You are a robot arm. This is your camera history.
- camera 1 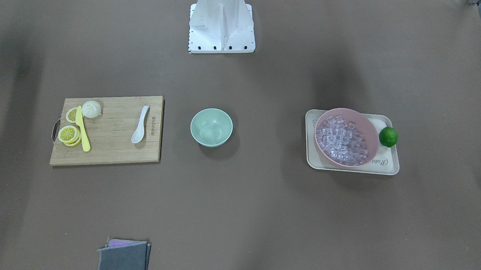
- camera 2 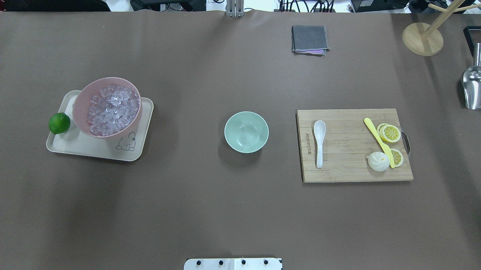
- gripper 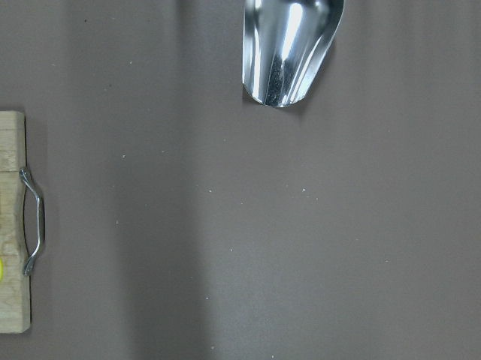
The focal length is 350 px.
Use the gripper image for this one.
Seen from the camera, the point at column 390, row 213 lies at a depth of 38.4 centimeters.
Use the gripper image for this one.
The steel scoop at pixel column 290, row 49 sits 35.5 centimeters from the camera.
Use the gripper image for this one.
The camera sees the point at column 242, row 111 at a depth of 38.1 centimeters.
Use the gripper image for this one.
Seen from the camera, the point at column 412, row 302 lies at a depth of 38.6 centimeters.
